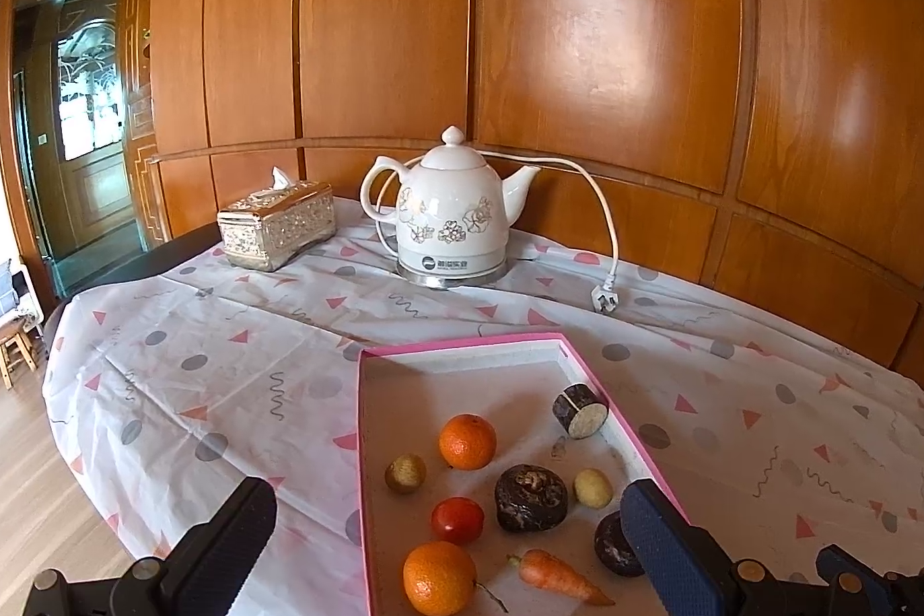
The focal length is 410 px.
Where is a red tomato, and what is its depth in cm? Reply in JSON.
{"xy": [456, 517], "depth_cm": 22.2}
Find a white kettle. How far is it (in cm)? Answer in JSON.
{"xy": [452, 216], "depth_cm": 45.8}
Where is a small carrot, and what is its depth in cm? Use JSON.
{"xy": [542, 571], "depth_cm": 19.5}
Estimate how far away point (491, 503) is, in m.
0.253
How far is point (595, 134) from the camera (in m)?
0.466
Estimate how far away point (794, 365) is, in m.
0.353
